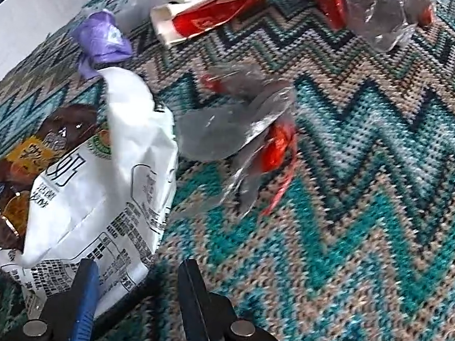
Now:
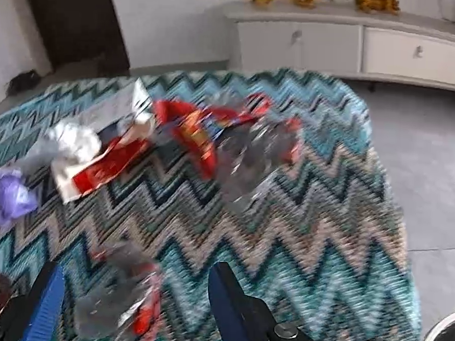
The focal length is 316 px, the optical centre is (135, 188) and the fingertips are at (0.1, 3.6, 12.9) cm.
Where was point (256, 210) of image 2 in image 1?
[399, 59]
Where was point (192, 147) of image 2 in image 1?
out of view
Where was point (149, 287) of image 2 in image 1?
[286, 100]
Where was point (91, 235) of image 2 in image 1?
[199, 73]
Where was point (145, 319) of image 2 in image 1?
[282, 145]
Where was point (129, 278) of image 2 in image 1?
[252, 99]
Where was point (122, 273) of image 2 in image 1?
[242, 102]
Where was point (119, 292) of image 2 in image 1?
[240, 114]
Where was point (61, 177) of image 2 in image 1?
[161, 24]
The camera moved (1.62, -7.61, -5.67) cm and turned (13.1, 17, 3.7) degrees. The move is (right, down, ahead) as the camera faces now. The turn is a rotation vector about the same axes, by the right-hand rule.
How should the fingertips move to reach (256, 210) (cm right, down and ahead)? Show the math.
Match in image 1: (399, 59)
Lens distortion: too large to triangulate
Depth by eye ~ 26.2 cm
Right of the camera ~ 10.5 cm
Down from the camera ~ 1.9 cm
Offset = (right, down, depth) - fingertips = (10.5, 1.9, 26.2) - (0.1, 3.6, 12.9) = (10.4, -1.7, 13.3) cm
Is that point where the fingertips would close? no
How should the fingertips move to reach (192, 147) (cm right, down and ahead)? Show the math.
Match in image 1: out of view, so can't triangulate
Depth by eye ~ 29.7 cm
Right of the camera ~ 5.5 cm
Down from the camera ~ -4.0 cm
Offset = (right, down, depth) - fingertips = (5.5, -4.0, 29.7) - (0.1, 3.6, 12.9) = (5.4, -7.6, 16.8) cm
Is that point where the fingertips would close? no
